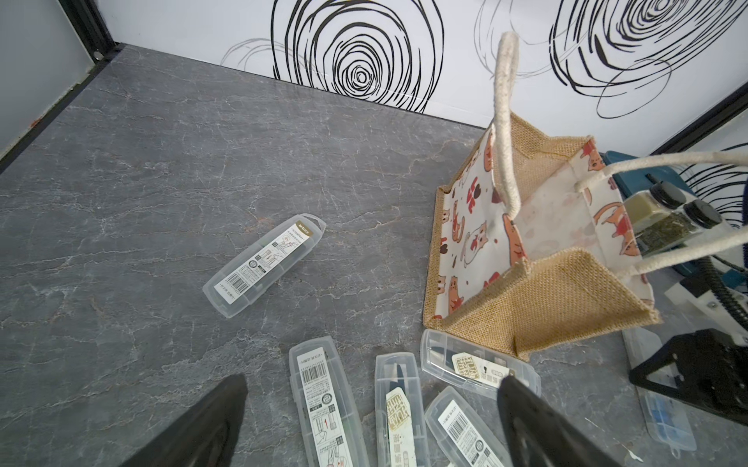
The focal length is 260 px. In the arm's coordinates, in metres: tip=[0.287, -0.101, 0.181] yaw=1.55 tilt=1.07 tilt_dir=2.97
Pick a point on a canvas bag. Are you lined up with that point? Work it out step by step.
Canvas bag: pixel (565, 299)
Going straight down, the gripper lands at: (324, 405)
Gap right in the picture ≈ 0.202 m
Gap up in the picture ≈ 0.076 m
Picture right, in the arm's axes = (cos(yaw), sin(yaw)) = (cos(1.55), sin(1.55)) = (0.021, 1.000)
Picture up, in the arm's axes = (-sin(yaw), cos(yaw)) = (-1.000, 0.021)
Move = gap right × picture right + gap up × picture up = 0.202 × (0.021, 1.000) + 0.076 × (-1.000, 0.021) = (-0.072, 0.204) m
New position = tip + move = (0.287, -0.101) + (-0.072, 0.204) = (0.215, 0.103) m
Distance to move = √((-0.072)² + 0.204²) = 0.216 m
Lined up (within 0.02 m)? 0.216 ≥ 0.02, so no
